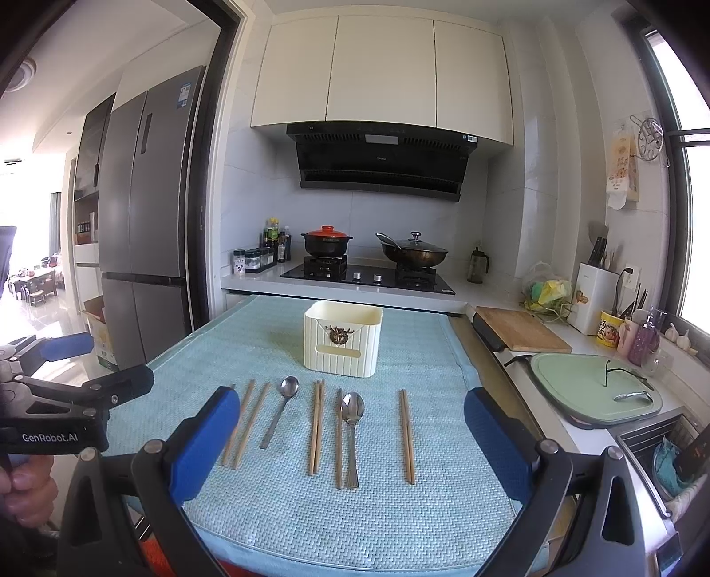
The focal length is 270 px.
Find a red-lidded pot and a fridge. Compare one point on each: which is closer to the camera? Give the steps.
Red-lidded pot: pixel (329, 243), depth ≈ 123.1 cm
Fridge: pixel (149, 135), depth ≈ 86.9 cm
Compare the depths: 86.9 < 123.1
Answer: fridge
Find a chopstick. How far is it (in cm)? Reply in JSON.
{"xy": [265, 389], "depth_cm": 50.3}
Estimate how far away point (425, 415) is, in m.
0.46
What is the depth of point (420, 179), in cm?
128.0
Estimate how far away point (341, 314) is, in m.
0.66
